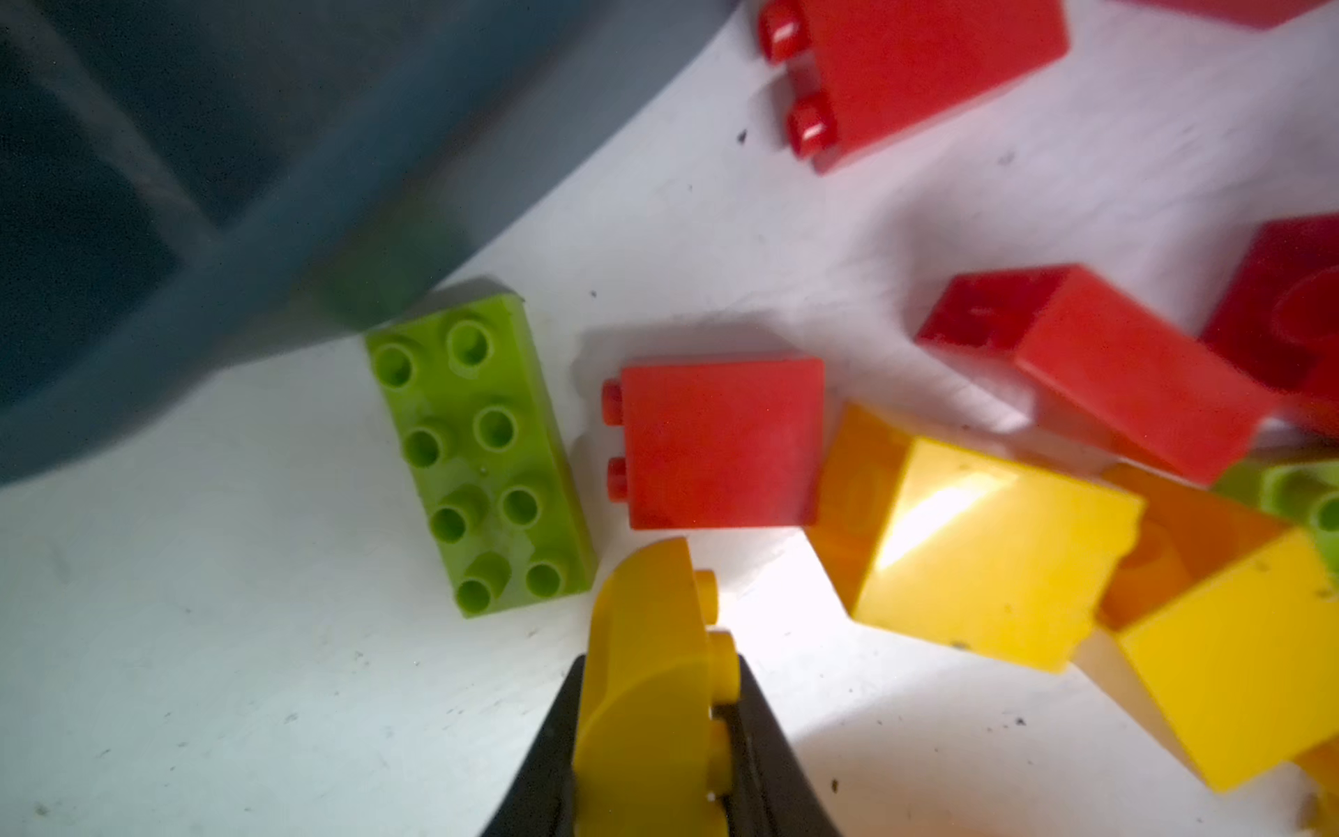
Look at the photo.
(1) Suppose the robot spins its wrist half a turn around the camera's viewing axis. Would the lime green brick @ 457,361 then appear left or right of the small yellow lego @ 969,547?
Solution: Right.
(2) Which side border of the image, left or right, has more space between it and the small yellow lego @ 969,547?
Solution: Left.
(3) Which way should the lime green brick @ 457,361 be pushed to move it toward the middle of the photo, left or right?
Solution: Right.
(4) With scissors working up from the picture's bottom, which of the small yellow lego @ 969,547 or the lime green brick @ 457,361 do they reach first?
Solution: The small yellow lego.
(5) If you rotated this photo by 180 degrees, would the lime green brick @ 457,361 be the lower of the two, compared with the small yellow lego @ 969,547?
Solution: Yes.
